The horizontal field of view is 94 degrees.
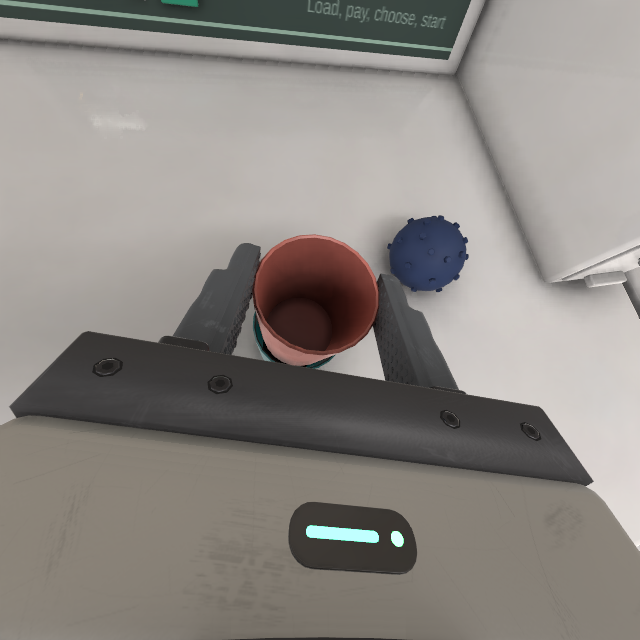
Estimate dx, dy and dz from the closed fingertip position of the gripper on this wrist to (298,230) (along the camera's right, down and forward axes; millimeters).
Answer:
(-20, -66, 140)

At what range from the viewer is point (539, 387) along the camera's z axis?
294 millimetres

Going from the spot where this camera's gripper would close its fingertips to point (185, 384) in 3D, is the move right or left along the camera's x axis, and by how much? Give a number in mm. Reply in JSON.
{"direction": "left", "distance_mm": 25}

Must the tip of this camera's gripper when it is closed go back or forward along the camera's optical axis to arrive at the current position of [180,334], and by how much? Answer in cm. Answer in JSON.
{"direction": "back", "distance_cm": 6.8}

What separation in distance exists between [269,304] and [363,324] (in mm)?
67

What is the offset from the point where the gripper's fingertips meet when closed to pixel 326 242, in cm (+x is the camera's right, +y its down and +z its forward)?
(0.4, -1.7, -0.3)

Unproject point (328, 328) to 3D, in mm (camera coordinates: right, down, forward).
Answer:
(6, 6, 204)

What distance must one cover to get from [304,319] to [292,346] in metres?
0.077

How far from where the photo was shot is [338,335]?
186 mm

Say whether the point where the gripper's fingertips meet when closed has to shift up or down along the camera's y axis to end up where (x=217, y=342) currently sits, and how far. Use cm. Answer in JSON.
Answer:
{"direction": "down", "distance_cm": 2.9}

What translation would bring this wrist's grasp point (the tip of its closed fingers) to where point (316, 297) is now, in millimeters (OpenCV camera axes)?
(-1, 7, 50)

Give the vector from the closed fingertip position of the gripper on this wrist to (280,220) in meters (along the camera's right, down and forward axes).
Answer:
(-0.038, -0.076, 0.139)

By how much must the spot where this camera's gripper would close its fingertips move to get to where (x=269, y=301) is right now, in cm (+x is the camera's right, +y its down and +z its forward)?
(-3.0, 1.1, 3.1)

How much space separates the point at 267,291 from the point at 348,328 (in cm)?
5.1

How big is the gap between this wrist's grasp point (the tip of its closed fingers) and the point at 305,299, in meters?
0.057

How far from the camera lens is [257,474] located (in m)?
0.046

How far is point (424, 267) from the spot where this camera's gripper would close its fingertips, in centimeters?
13.4

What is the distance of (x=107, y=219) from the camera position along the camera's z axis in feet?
0.841

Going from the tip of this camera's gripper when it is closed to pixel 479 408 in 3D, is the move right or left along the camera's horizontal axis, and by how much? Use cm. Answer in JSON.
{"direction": "right", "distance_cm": 3.9}

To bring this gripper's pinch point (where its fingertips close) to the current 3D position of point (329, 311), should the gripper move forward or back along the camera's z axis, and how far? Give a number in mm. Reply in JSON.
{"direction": "forward", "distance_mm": 51}
